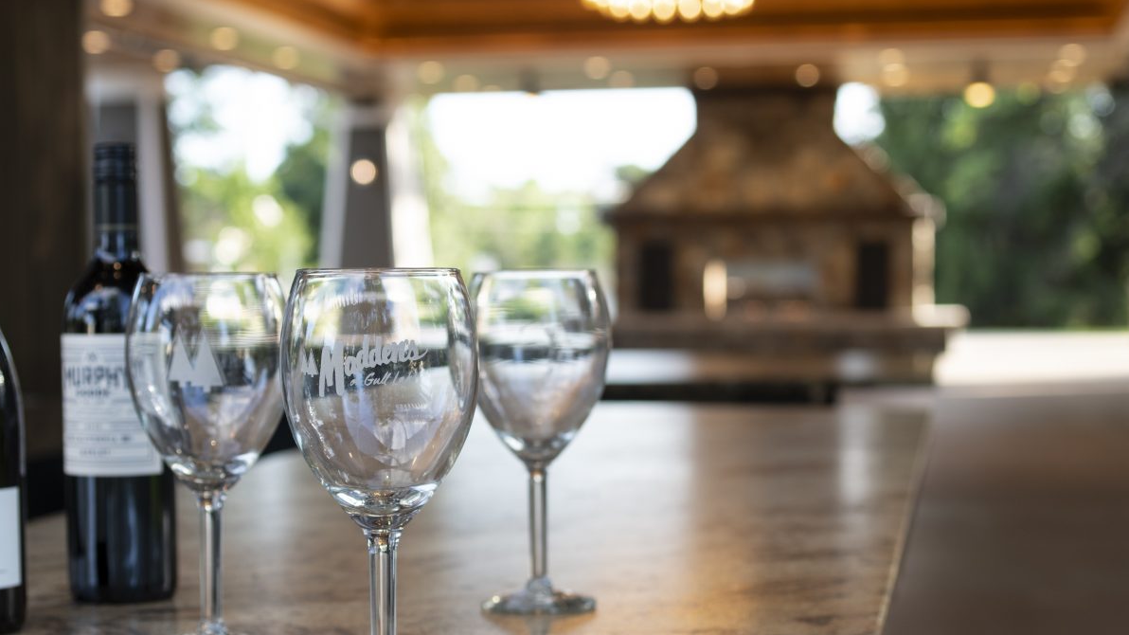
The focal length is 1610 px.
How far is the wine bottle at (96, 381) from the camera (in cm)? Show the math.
Opposite edges: (107, 140), (125, 603)
True span ≈ 30.3 cm
Span in pixels = √((125 - 107)² + (603 - 140)²) = 463 px
Depth = focal length × true span / span in pixels = 1610 × 30.3 / 463 = 105.4 cm
